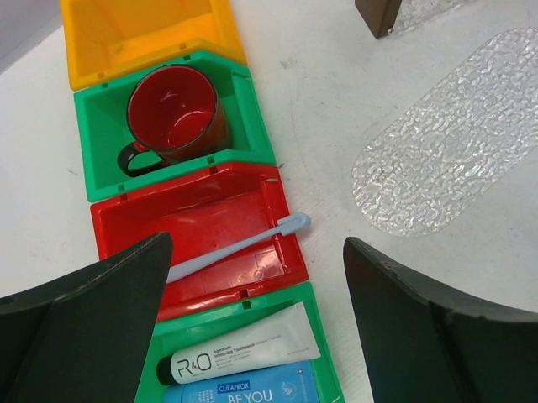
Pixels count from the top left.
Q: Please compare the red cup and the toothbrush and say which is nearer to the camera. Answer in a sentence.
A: The nearer one is the toothbrush.
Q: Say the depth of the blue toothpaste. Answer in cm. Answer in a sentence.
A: It's 29.0 cm away.
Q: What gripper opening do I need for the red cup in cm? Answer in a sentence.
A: I'd say 9.0 cm.
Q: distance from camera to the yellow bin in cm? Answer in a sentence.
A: It's roughly 41.5 cm from the lens.
